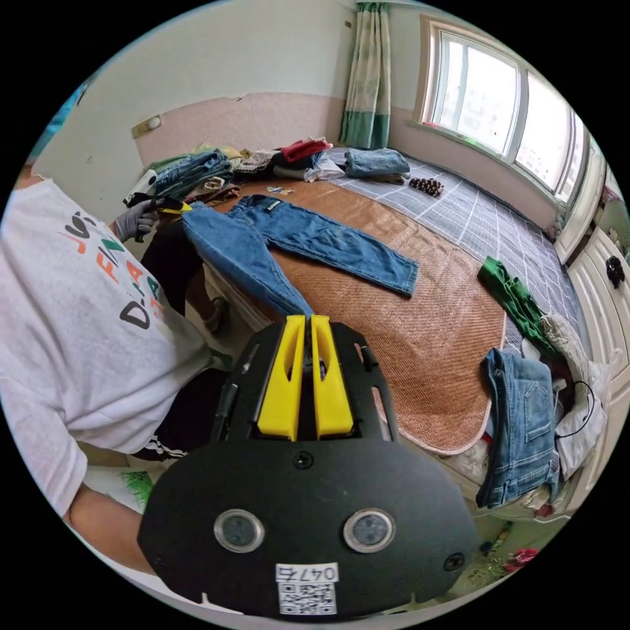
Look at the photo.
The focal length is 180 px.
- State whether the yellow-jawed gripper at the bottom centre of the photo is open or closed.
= The gripper is almost closed, with only a narrow gap between its jaws.
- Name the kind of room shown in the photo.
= A bedroom
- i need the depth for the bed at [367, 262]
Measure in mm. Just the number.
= 448
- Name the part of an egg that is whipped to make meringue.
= The egg white
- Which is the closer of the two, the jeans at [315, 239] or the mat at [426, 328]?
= mat
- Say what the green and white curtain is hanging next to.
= The curtain is hanging next to the window.
